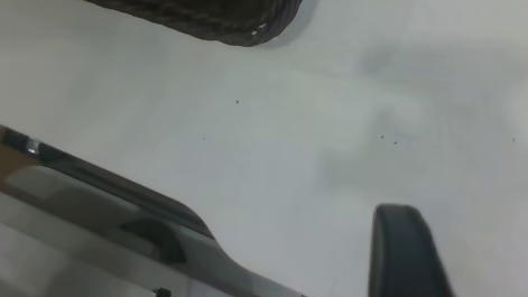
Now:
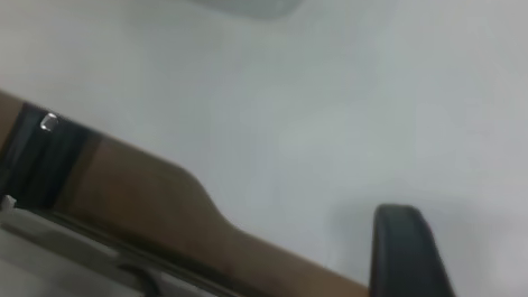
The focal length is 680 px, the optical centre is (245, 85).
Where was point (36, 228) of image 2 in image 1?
[58, 187]
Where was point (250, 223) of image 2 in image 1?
[253, 259]
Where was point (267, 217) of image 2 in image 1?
[270, 254]
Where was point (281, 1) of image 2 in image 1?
[283, 30]
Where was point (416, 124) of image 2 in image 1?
[423, 162]
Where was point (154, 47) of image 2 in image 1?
[151, 78]
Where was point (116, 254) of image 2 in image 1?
[136, 211]
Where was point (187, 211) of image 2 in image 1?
hidden
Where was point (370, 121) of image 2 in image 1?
[375, 158]
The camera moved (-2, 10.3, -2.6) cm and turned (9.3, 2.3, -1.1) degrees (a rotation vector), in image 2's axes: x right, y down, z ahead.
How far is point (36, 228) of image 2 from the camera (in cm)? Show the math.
Match in image 1: (58, 187)
Lens distortion: small
With the camera's turn undone = (58, 187) rotated by (-9.3, -2.3, 1.1) degrees = (17, 302)
Parallax in y = 302 - 228 = 74 px
Pixels from centre = 302 - 85 = 217 px
Depth = (focal length · move down - pixels from centre · move ahead) / parallax = (680 · 10.3 - 217 · (-2.6)) / 74 = (7004 - (-564.2)) / 74 = 7568.2 / 74 = 102.3 cm
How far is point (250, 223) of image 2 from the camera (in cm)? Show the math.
Match in image 1: (253, 259)
Lens distortion: small
With the camera's turn undone = (253, 259) rotated by (-9.3, -2.3, 1.1) degrees = (221, 383)
Parallax in y = 383 - 223 = 160 px
Pixels from centre = 383 - 85 = 298 px
Depth = (focal length · move down - pixels from centre · move ahead) / parallax = (680 · 10.3 - 298 · (-2.6)) / 160 = (7004 - (-774.8)) / 160 = 7778.8 / 160 = 48.6 cm
